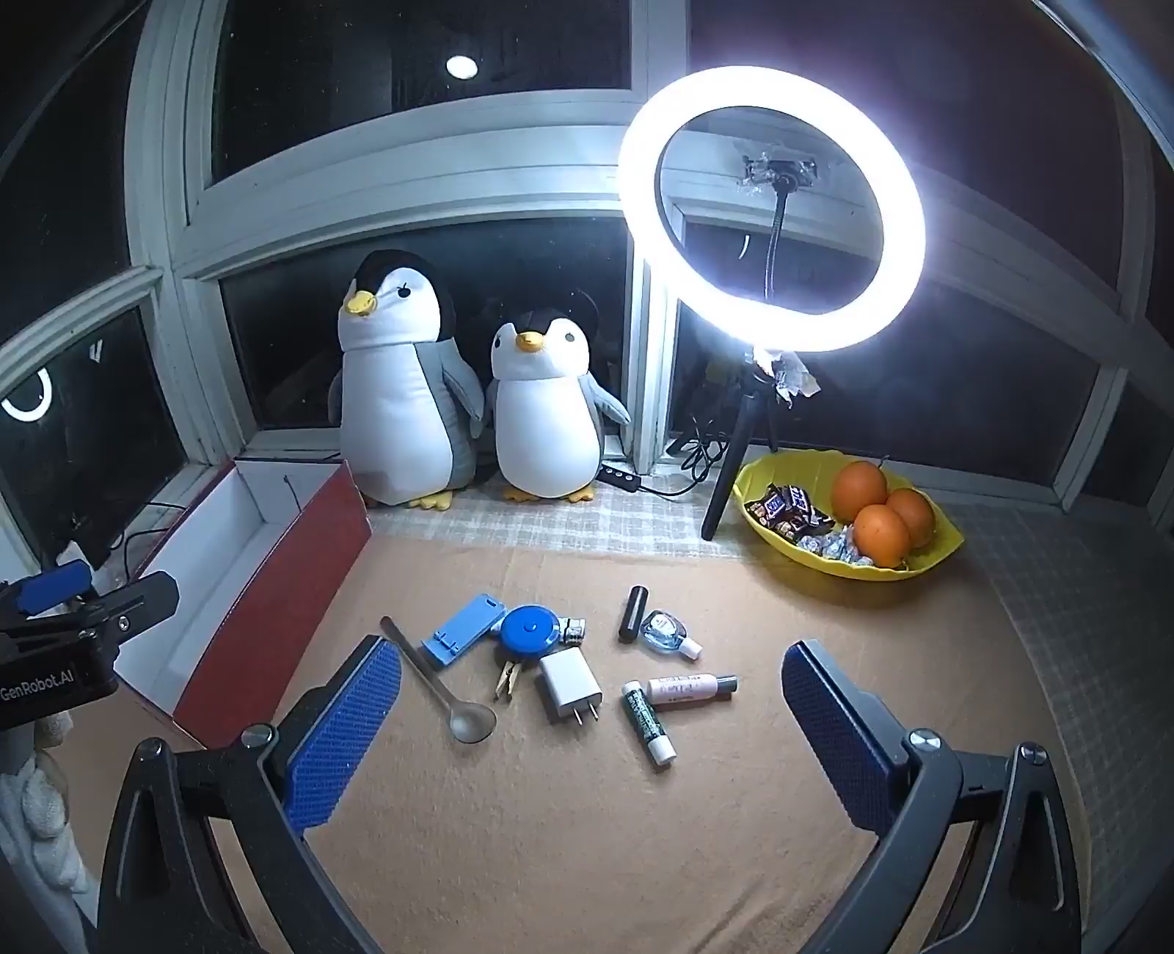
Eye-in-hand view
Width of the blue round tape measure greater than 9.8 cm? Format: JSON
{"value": false}
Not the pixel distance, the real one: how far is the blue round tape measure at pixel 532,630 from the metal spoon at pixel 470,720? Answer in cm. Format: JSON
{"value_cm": 9.1}
